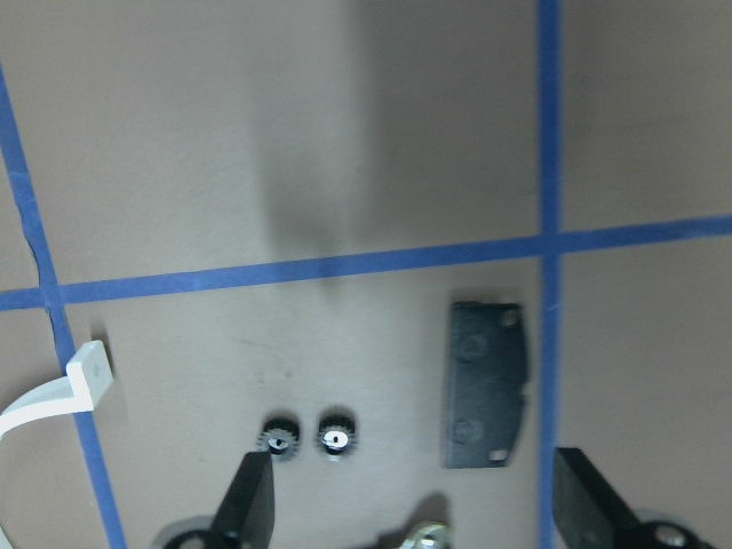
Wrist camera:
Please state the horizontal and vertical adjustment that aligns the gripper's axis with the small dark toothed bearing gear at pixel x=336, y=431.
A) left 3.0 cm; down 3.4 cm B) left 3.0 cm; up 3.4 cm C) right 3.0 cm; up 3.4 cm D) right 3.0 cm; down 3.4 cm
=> A
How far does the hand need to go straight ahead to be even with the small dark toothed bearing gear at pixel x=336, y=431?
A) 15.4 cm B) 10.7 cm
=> B
